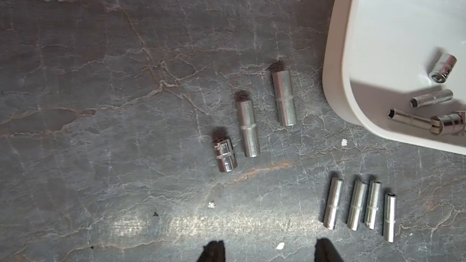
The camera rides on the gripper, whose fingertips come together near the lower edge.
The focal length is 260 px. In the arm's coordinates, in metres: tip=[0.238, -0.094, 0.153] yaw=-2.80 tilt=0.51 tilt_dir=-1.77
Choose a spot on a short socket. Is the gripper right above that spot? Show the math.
Short socket: pixel (439, 73)
Where the gripper would land: (226, 164)
Offset right in the image: about 0.231 m
Offset up in the image: about 0.077 m
Image right, in the arm's axes = (cos(yaw), sin(yaw)) = (cos(-2.80), sin(-2.80)) = (-0.942, -0.335)
Image up, in the arm's axes = (-sin(yaw), cos(yaw)) = (0.335, -0.942)
Move = offset right * image right + offset up * image up = 0.231 * (-0.942, -0.335) + 0.077 * (0.335, -0.942) = (-0.192, -0.150) m
Goal = tip + move = (0.238, -0.094) + (-0.192, -0.150) = (0.046, -0.244) m
Length of the move = sqrt((-0.192)^2 + (-0.150)^2) = 0.244 m
Lined up (within 0.02 m)? 0.244 >= 0.02, so no
